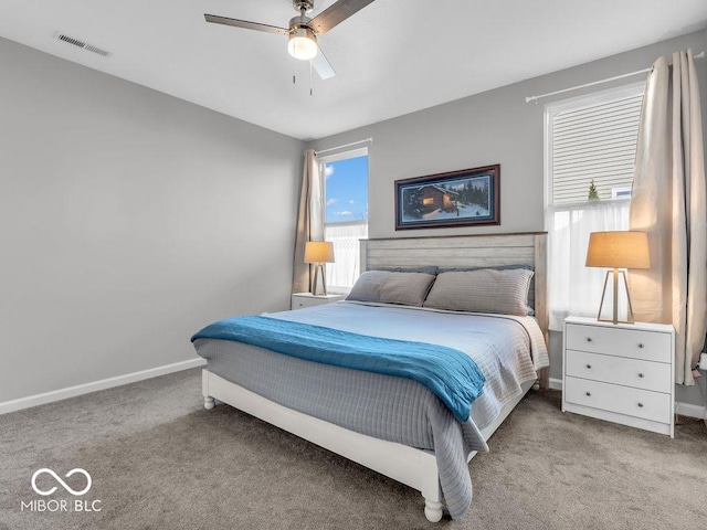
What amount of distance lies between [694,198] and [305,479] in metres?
2.92

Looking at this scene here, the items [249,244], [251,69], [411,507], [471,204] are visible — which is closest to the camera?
[411,507]

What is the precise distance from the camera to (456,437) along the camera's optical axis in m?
1.49

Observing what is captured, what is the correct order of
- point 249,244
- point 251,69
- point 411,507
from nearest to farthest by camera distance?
1. point 411,507
2. point 251,69
3. point 249,244

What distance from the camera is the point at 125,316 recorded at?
3.15 m

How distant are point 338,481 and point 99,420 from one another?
1.79m

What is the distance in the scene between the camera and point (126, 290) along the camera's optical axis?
316 cm

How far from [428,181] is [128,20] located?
273 cm

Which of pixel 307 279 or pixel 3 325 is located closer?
pixel 3 325

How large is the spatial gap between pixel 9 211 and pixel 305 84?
2.46 metres

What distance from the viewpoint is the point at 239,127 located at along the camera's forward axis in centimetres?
401

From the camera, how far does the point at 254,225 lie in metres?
4.18

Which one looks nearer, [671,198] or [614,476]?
[614,476]

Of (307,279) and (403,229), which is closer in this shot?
(403,229)

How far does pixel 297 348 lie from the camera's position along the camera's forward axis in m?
1.92

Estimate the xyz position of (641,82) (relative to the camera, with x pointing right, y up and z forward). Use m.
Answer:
(2.13, 1.36, 2.65)

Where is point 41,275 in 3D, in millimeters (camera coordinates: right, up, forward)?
(-2358, -79, 2705)

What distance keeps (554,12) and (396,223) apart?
2205mm

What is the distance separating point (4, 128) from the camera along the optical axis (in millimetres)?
2539

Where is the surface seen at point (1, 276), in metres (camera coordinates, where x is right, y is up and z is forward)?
(-2.49, -0.08, 2.53)

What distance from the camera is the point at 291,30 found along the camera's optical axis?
6.52 feet

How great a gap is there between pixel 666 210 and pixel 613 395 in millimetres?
1328

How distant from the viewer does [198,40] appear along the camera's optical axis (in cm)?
256
